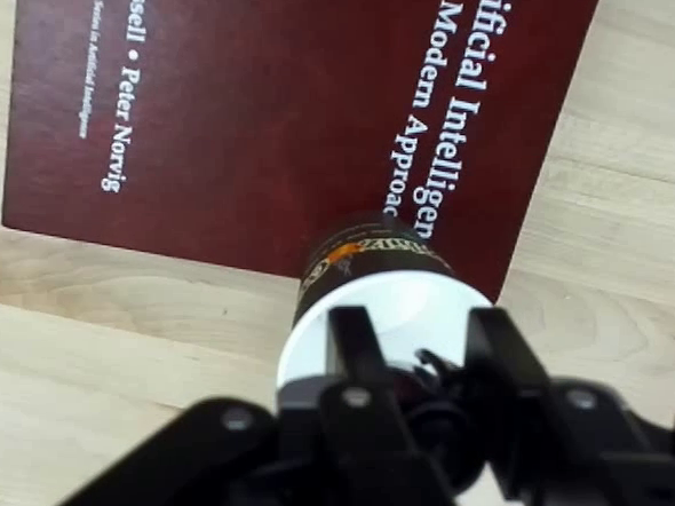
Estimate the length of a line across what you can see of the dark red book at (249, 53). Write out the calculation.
Physical size: about 23.9 cm
Endpoints: (16, 28), (567, 88)
Size in the image = sqrt((567 - 16)^2 + (88 - 28)^2) = 554 px
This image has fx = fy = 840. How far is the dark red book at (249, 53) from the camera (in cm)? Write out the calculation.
Distance = focal length * physical size / size in the image = 840 * 23.9 / 554 = 36.2 cm
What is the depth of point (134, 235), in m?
0.397
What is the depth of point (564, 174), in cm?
42.3
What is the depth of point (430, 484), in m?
0.098
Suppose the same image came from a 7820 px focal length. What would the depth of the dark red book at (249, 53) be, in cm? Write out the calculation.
Distance = focal length * physical size / size in the image = 7820 * 23.9 / 554 = 337.4 cm
